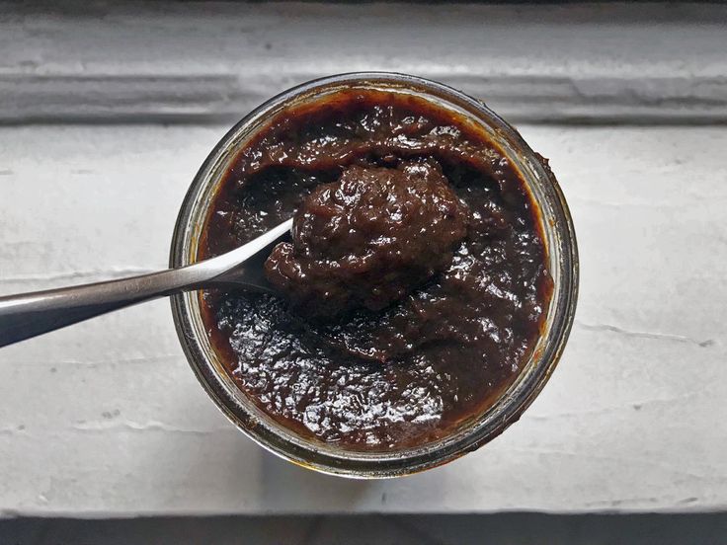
the brown sauce located at <376, 271> width across	2.8 inches
width of the glass jar in scene	3.1 inches
